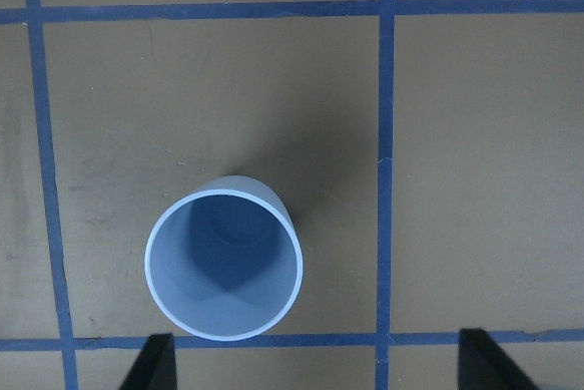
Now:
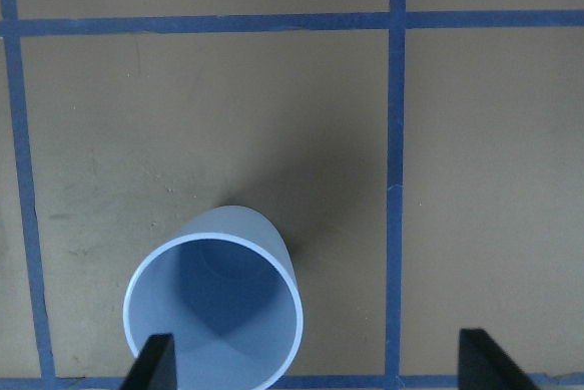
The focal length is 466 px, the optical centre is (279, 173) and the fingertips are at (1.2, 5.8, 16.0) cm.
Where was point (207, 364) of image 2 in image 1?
[217, 311]
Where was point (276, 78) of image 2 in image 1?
[277, 60]
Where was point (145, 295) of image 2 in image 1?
[162, 250]
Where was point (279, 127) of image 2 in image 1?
[280, 105]
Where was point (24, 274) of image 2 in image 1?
[45, 242]
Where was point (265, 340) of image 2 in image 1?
[268, 291]
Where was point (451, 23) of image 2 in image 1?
[438, 10]
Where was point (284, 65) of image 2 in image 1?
[284, 48]
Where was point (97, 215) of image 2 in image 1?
[113, 186]
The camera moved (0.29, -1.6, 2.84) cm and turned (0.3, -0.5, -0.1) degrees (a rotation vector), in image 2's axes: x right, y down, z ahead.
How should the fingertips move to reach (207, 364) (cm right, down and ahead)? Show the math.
Same point in image 1: (217, 311)
Lens distortion: small
Without the rotation = (217, 311) rotated by (-0.3, 0.5, 0.1) degrees = (221, 313)
Disparity in y = 313 - 364 = -51 px
Pixels from centre = 313 - 173 = 140 px
Depth = (focal length * move down - pixels from centre * move ahead) / disparity = (466 * (-1.6) - 140 * 2.84) / (-51) = (-745.6 - 397.6) / (-51) = -1143.2 / (-51) = 22.4 cm
Right of the camera = (x - centre x) * depth / focal length = (207 - 279) * 22.4 / 466 = -3.5 cm
Down from the camera = (y - centre y) * depth / focal length = (364 - 173) * 22.4 / 466 = 9.2 cm
Offset = (right, down, depth) - fingertips = (-3.5, 9.2, 22.4) - (1.2, 5.8, 16.0) = (-4.7, 3.4, 6.4) cm
Between the fingers? no
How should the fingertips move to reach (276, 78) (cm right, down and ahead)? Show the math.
Same point in image 1: (277, 60)
Lens distortion: small
Without the rotation = (277, 60) rotated by (-0.3, 0.5, 0.1) degrees = (281, 63)
Disparity in y = 63 - 78 = -15 px
Pixels from centre = 63 - 173 = -110 px
Depth = (focal length * move down - pixels from centre * move ahead) / disparity = (466 * (-1.6) - (-110) * 2.84) / (-15) = (-745.6 - (-312.4)) / (-15) = -433.2 / (-15) = 28.9 cm
Right of the camera = (x - centre x) * depth / focal length = (276 - 279) * 28.9 / 466 = -0.2 cm
Down from the camera = (y - centre y) * depth / focal length = (78 - 173) * 28.9 / 466 = -5.9 cm
Offset = (right, down, depth) - fingertips = (-0.2, -5.9, 28.9) - (1.2, 5.8, 16.0) = (-1.4, -11.7, 12.9) cm
Between the fingers? no
